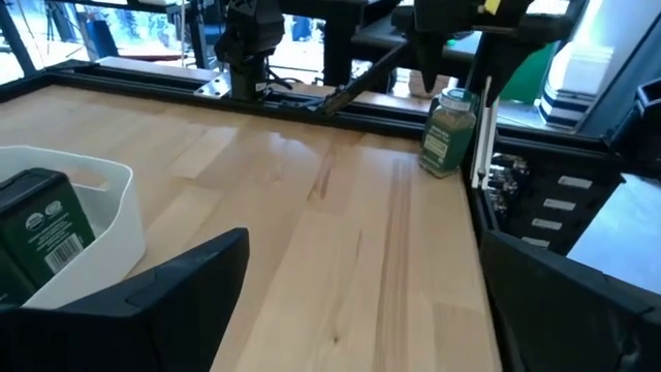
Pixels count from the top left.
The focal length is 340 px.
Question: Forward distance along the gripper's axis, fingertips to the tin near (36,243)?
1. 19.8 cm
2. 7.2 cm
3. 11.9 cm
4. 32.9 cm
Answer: 3

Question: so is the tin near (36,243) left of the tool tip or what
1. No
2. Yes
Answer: 2

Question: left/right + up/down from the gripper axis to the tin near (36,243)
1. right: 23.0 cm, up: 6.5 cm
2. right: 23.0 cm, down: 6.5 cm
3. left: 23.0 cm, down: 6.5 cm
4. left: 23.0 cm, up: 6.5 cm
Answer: 3

